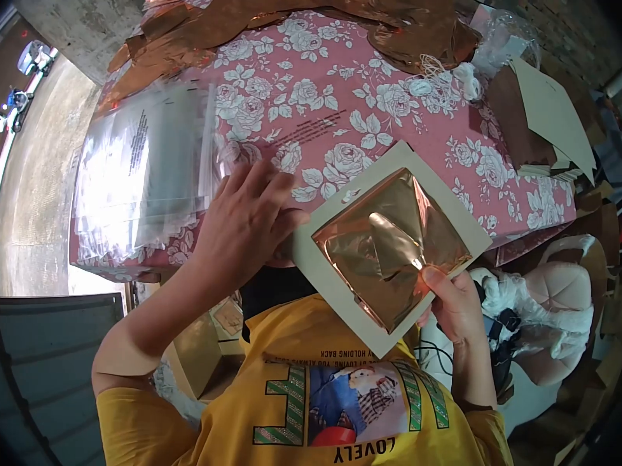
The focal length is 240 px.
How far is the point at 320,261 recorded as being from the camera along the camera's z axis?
0.245 m

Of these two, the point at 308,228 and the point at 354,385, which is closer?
the point at 354,385

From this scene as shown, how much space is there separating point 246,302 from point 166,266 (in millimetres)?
312

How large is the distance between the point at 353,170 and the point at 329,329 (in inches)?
7.75

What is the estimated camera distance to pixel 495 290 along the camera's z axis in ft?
1.695

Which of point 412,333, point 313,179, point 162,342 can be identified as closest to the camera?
point 162,342

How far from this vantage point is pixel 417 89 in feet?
0.890

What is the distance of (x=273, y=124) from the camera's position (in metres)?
0.279

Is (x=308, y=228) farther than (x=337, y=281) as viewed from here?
Yes

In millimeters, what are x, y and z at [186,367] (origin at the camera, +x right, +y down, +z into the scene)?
(-466, 519, 712)

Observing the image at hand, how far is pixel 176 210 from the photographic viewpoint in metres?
0.263

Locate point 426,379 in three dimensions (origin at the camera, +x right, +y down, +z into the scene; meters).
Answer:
(0.119, 0.149, 0.188)

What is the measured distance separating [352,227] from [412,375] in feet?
0.552

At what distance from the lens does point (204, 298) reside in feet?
0.619

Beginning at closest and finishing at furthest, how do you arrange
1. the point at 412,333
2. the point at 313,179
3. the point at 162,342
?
1. the point at 162,342
2. the point at 313,179
3. the point at 412,333

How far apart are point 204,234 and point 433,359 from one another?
0.668 metres

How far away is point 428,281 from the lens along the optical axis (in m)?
0.238

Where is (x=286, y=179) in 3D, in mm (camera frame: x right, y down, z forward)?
(-23, -50, 219)

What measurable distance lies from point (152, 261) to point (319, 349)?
240 mm

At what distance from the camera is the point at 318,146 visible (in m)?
0.272

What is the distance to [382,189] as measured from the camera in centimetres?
25.3

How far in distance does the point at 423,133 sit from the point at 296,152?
6.73 inches
